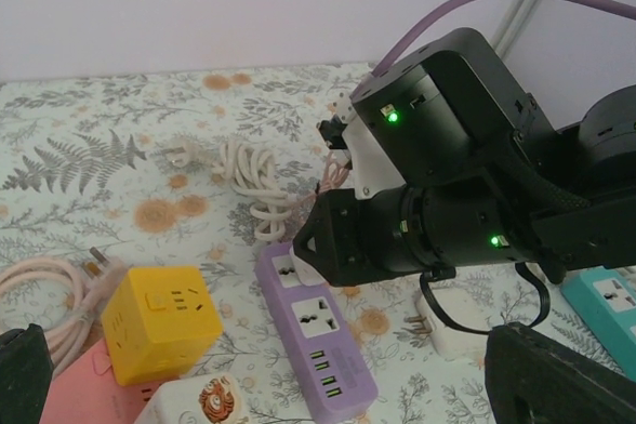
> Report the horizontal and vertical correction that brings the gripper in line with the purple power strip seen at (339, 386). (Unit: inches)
right 2.4 inches, then down 8.9 inches
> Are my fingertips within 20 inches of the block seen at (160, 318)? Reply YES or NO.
YES
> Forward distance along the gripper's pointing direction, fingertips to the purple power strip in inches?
roughly 7.6 inches
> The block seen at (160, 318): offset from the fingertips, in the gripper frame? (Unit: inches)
left 2.7 inches, then down 5.5 inches, then forward 6.7 inches
